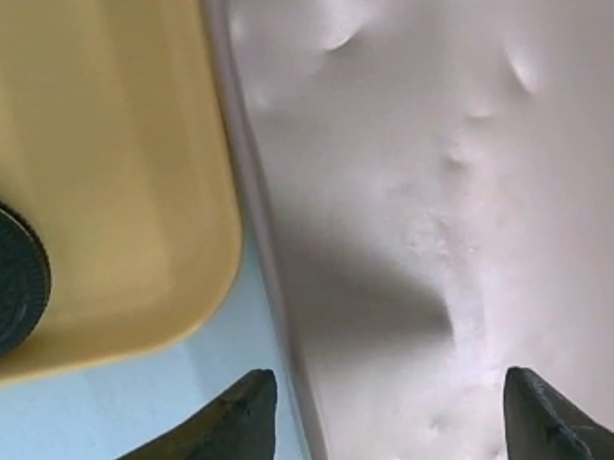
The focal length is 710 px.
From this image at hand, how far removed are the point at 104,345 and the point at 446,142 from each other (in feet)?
0.378

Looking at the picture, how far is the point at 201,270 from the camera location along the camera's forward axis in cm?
20.3

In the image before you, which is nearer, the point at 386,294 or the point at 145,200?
the point at 386,294

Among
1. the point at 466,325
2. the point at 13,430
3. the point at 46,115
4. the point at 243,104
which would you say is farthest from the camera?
the point at 13,430

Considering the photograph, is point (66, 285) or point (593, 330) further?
point (66, 285)

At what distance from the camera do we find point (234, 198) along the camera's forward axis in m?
0.201

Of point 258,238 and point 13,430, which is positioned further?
point 13,430

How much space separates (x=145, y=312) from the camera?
8.10 inches

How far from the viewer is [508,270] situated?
0.516 ft

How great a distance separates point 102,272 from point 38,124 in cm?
4.1

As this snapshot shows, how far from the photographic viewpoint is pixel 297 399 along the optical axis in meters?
0.160

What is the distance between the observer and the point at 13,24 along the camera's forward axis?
0.181m

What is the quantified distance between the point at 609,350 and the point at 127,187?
0.132m

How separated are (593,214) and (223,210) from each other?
9.8 centimetres

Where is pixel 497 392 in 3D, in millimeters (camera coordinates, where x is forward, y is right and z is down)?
(165, 46, 39)

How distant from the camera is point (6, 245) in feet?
0.622

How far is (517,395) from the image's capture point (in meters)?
0.128

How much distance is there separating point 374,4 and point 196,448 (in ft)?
0.286

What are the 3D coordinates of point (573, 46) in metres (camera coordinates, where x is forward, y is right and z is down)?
(0.147, 0.056, -0.039)

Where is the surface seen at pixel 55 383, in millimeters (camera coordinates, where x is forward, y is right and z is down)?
(216, -74, 46)

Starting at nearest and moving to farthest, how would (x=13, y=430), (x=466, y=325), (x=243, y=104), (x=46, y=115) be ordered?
1. (x=243, y=104)
2. (x=466, y=325)
3. (x=46, y=115)
4. (x=13, y=430)

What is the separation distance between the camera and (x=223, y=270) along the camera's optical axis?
0.670ft
